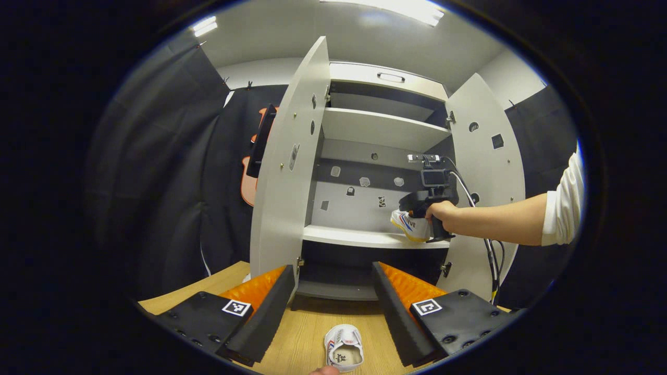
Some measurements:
- What's the depth to the point at 266,234? Answer in a sentence.
- Relative to the camera, the point at 266,234 sits at a depth of 19.3 centimeters.
- What's the depth to the point at 379,120? Answer in a sentence.
- Relative to the camera, the point at 379,120 sits at a depth of 52.6 centimeters.
- What's the depth to the point at 237,164? Answer in a sentence.
- Relative to the camera, the point at 237,164 sits at a depth of 90.5 centimeters.
- What's the depth to the point at 335,196? Answer in a sentence.
- Relative to the camera, the point at 335,196 sits at a depth of 73.3 centimeters.
- What's the depth to the point at 214,126? Answer in a sentence.
- Relative to the camera, the point at 214,126 sits at a depth of 80.7 centimeters.
- What's the depth to the point at 210,160? Answer in a sentence.
- Relative to the camera, the point at 210,160 sits at a depth of 80.1 centimeters.
- Based on this photo, what's the distance between the point at 266,234 and the point at 379,120? Answer in a sentence.
- distance from the point at 266,234 to the point at 379,120 is roughly 54.1 centimeters
- Find the distance between the point at 256,231 and the camera. Answer in a sentence.
- The camera is separated from the point at 256,231 by 17.8 centimeters.
